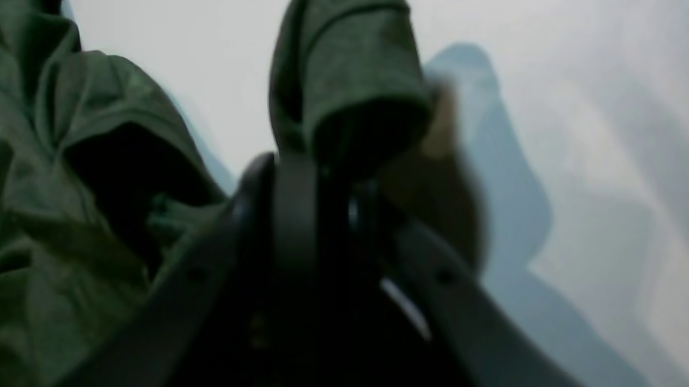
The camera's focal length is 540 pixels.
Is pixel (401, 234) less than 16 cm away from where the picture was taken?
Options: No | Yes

Yes

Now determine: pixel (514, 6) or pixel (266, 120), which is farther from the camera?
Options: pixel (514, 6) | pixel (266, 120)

pixel (266, 120)

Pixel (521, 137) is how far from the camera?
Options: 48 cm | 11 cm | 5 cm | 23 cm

11 cm

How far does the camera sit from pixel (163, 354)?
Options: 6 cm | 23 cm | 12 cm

6 cm

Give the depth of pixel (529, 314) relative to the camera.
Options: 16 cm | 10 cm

10 cm

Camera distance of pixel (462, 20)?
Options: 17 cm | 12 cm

12 cm

